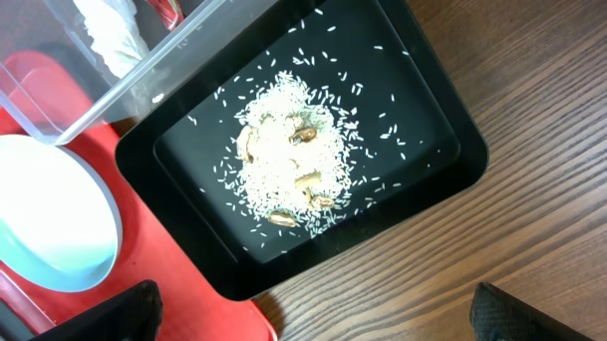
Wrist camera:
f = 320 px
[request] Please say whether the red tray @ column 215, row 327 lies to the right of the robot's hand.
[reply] No.
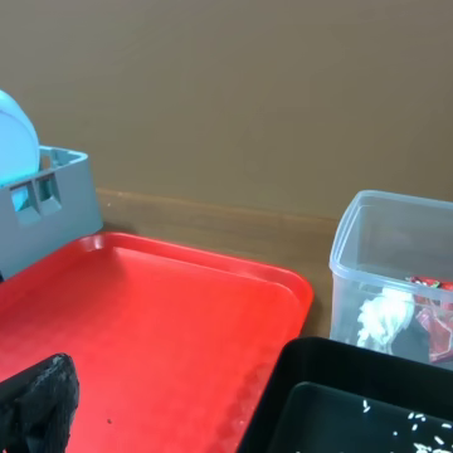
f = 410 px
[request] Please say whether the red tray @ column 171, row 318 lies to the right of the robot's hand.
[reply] No.
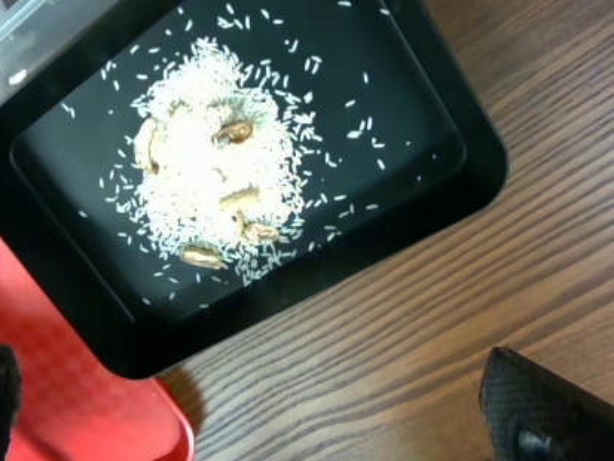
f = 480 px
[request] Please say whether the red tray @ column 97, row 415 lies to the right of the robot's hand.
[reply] No.
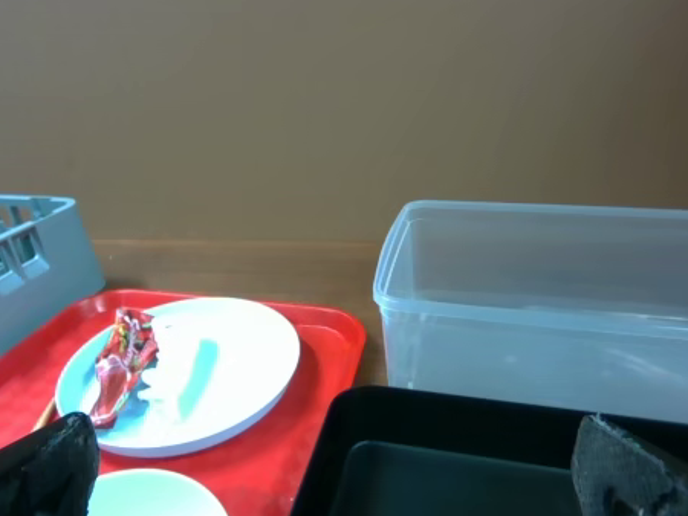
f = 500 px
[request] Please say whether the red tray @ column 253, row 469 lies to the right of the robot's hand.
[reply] No.
